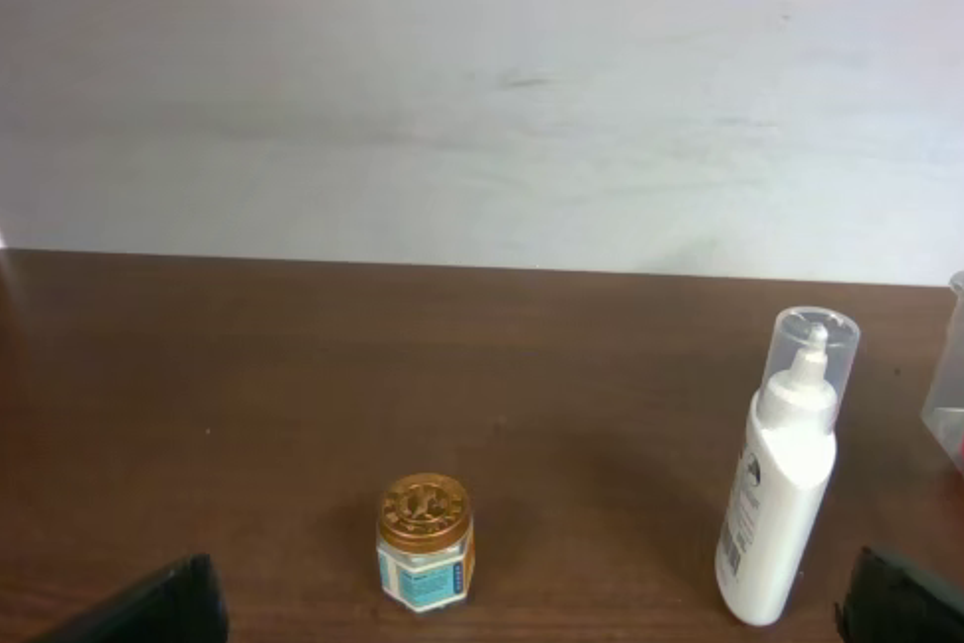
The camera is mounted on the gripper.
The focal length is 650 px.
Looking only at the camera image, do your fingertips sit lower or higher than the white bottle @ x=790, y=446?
lower
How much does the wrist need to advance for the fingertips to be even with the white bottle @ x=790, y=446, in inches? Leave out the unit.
5.1
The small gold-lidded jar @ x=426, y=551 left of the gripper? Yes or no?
yes
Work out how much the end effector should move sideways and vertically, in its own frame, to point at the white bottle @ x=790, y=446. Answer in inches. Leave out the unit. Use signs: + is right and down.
3.7, 2.4
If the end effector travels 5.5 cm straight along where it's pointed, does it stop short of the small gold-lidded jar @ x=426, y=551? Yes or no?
yes
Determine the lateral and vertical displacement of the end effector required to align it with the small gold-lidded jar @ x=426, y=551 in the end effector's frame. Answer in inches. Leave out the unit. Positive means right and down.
-1.9, 4.6
